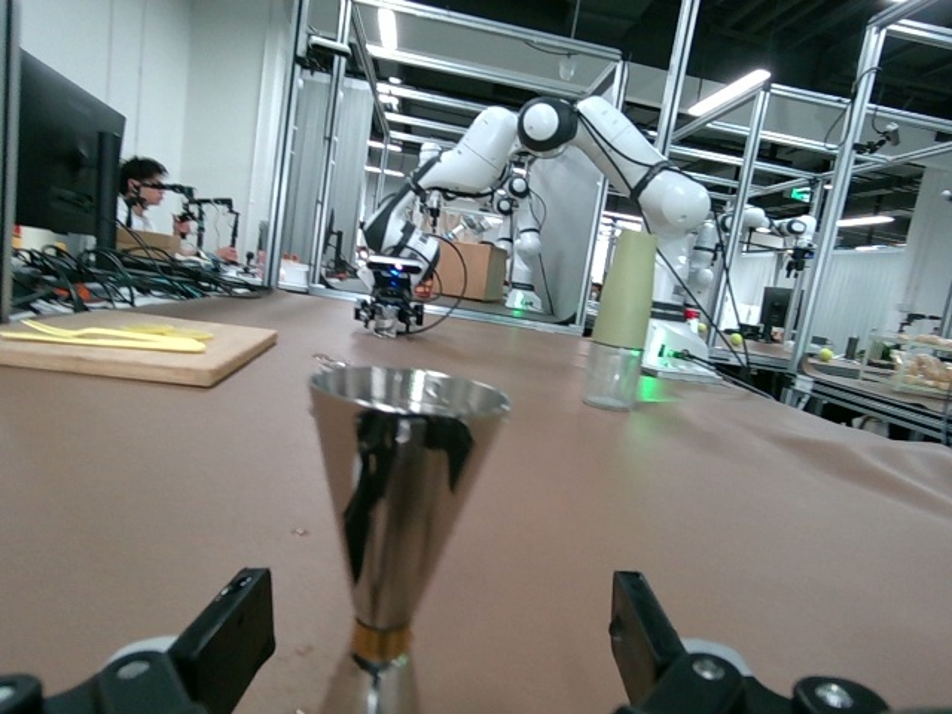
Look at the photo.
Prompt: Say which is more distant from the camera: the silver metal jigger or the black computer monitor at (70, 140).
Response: the black computer monitor

